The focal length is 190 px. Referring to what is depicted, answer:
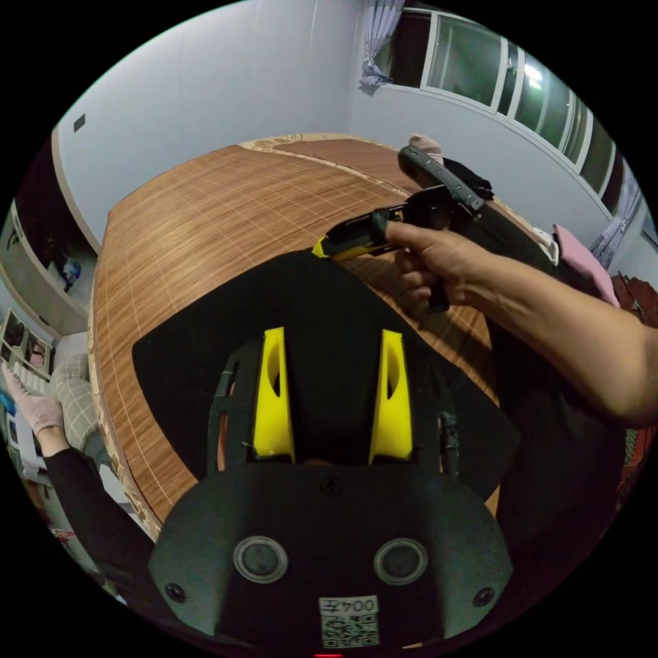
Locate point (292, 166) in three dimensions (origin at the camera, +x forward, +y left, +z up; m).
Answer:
(0.597, 0.163, 0.691)

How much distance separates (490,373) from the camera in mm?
272

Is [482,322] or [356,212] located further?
[356,212]

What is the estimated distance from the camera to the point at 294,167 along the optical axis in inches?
23.16

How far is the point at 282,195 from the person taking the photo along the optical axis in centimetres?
45.7

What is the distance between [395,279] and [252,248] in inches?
11.20

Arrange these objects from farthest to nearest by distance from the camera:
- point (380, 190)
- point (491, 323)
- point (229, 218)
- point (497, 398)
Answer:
point (380, 190), point (229, 218), point (491, 323), point (497, 398)

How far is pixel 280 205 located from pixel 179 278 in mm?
312

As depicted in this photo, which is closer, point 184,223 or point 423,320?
point 423,320

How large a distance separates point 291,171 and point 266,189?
190 millimetres

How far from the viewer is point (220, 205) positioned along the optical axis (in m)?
0.429

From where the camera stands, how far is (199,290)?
0.949 feet

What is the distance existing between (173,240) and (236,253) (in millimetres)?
224

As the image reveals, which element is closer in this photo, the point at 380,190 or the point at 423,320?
the point at 423,320

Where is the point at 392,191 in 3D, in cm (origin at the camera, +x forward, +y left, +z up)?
(53.2, -20.4, 49.1)

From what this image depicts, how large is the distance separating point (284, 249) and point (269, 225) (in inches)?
3.96

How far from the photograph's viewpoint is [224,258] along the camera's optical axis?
329 millimetres

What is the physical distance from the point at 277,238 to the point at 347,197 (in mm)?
273

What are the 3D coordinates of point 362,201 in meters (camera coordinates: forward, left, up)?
(0.471, -0.087, 0.385)

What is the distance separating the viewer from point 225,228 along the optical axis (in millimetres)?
375

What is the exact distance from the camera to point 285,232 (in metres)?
0.376

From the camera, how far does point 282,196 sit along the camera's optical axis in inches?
17.95

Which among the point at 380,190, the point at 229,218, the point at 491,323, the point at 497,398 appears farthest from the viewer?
the point at 380,190
